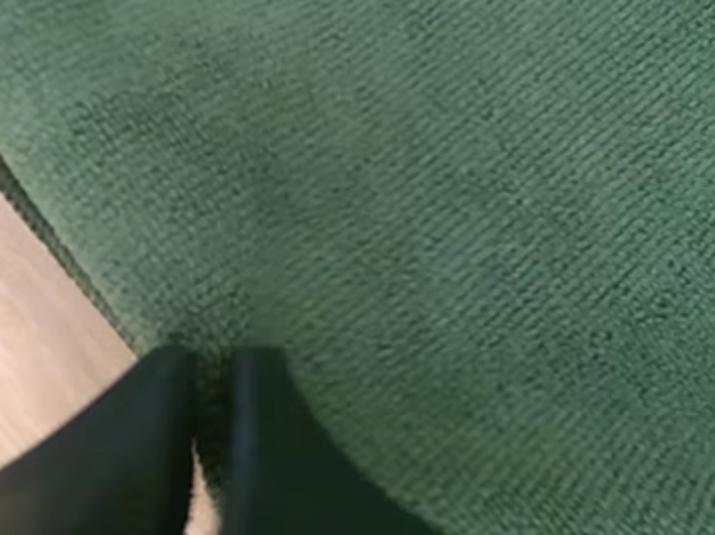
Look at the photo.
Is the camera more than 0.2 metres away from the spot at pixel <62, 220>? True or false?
False.
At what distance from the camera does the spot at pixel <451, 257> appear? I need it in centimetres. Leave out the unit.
14.8
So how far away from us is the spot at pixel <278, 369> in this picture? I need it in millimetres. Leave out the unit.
113
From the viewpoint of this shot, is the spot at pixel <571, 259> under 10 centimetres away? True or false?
False.
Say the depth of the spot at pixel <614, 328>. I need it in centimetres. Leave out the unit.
14.9
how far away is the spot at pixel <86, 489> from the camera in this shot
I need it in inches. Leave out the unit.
2.9
